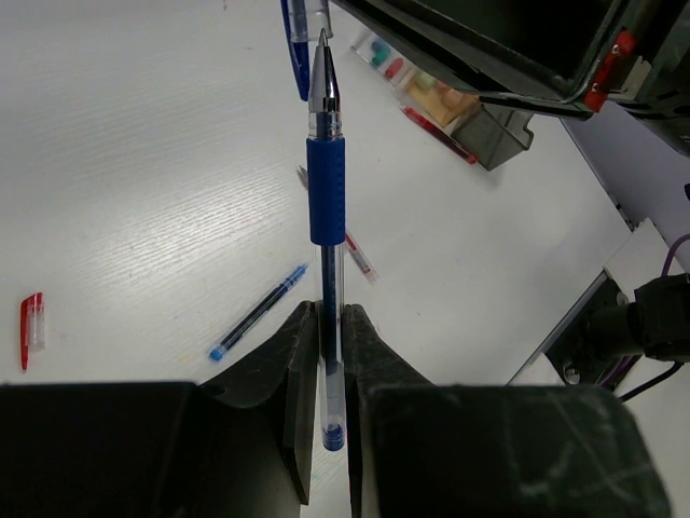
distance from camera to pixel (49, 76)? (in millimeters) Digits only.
336
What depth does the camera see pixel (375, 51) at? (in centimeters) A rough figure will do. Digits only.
51
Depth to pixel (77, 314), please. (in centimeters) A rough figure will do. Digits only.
30
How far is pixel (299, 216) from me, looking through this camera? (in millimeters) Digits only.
405
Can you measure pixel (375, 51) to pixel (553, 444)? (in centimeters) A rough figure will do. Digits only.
56
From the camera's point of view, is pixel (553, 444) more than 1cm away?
Yep.
